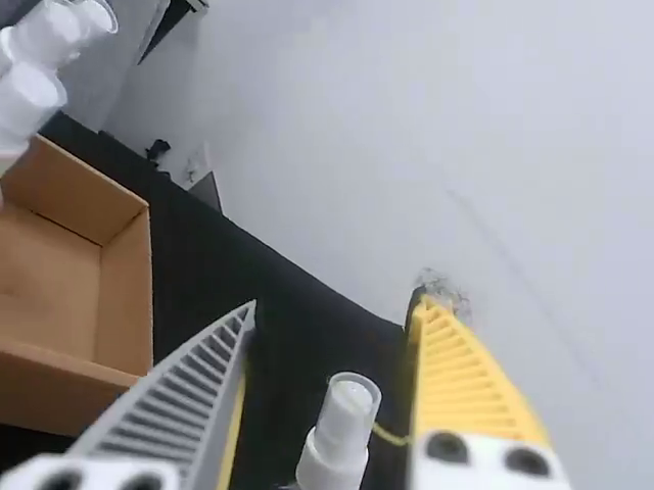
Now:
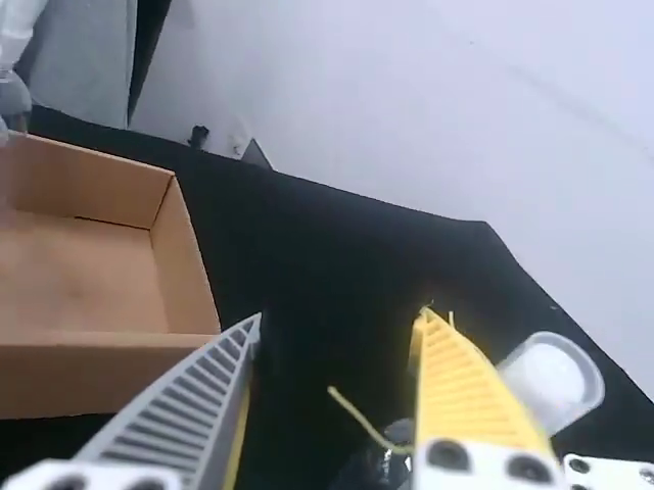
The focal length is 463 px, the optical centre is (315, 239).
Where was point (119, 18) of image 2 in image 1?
[134, 33]
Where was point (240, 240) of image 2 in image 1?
[181, 279]
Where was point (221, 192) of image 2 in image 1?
[176, 225]
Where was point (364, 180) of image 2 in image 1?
[305, 247]
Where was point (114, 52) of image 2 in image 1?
[118, 60]
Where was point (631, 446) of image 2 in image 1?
out of view
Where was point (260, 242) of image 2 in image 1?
[198, 285]
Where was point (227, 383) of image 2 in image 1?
on the gripper
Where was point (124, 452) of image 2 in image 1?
on the gripper
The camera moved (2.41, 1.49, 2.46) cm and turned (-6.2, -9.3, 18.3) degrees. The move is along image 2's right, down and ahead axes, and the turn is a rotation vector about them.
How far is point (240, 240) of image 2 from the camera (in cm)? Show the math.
In image 1: (181, 279)
Lens distortion: small
Corrected for the turn = (181, 279) rotated by (6.2, 9.3, -18.3) degrees = (270, 256)
Shift in x = 270 − 240 = 30 px
Pixels from centre = 270 − 315 = -45 px
Depth = (focal length × move right − pixels from centre × move ahead) ÷ shift = (463 × 2.41 − (-45) × 2.46) ÷ 30 = (1115.83 − (-110.7)) ÷ 30 = 1226.53 ÷ 30 = 40.9 cm
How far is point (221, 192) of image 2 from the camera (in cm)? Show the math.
In image 1: (176, 225)
Lens distortion: small
Corrected for the turn = (176, 225) rotated by (6.2, 9.3, -18.3) degrees = (248, 208)
Shift in x = 248 − 221 = 27 px
Pixels from centre = 248 − 315 = -67 px
Depth = (focal length × move right − pixels from centre × move ahead) ÷ shift = (463 × 2.41 − (-67) × 2.46) ÷ 27 = (1115.83 − (-164.82)) ÷ 27 = 1280.65 ÷ 27 = 47.4 cm
